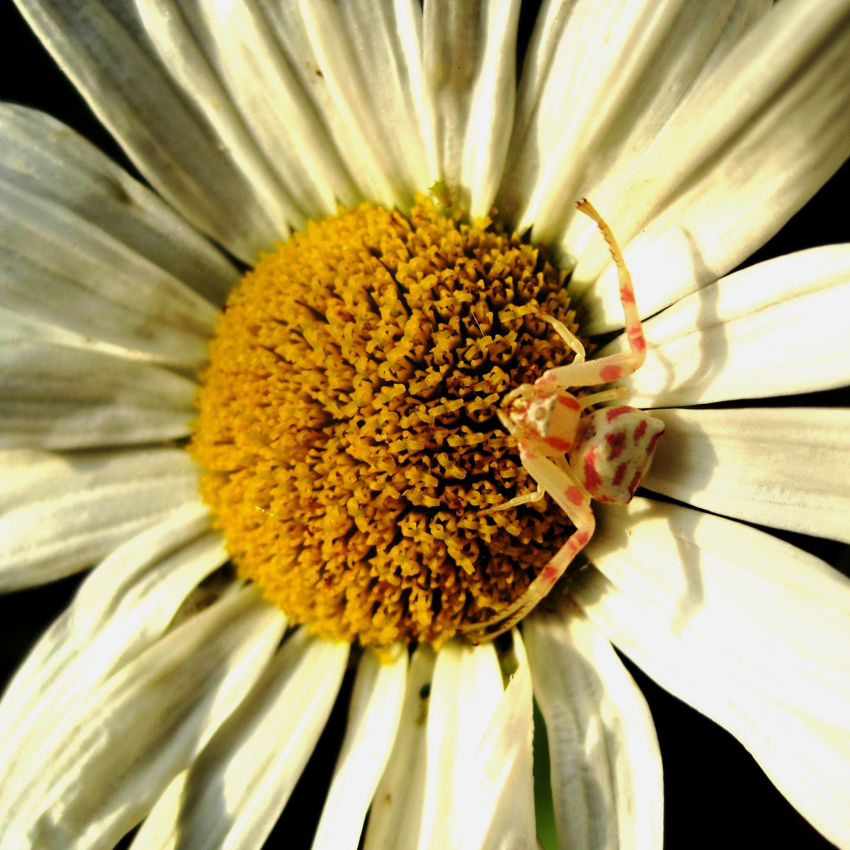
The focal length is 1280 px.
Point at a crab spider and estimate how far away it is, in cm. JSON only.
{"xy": [579, 441], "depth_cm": 5.4}
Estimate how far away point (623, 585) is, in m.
0.055
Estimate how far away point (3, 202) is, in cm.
5.7
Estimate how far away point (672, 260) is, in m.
0.053
